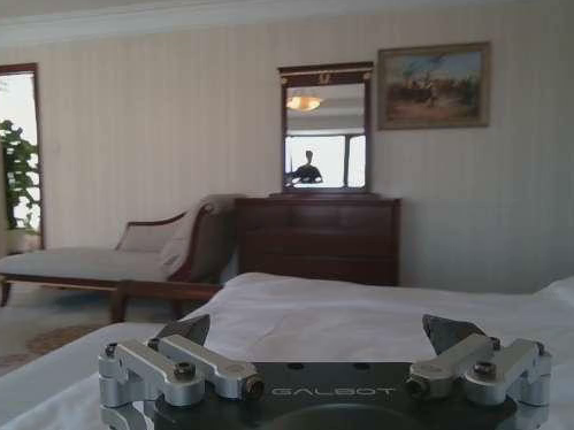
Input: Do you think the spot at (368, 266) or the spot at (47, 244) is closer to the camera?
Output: Pretty sure it's the spot at (368, 266).
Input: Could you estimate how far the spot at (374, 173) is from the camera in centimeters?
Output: 348 cm.
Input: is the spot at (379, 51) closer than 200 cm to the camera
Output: no
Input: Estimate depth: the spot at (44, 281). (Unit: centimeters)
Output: That's 351 cm.
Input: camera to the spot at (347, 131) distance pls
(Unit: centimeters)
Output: Somewhere near 347 cm.
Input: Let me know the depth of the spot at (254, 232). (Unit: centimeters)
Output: Around 324 cm.
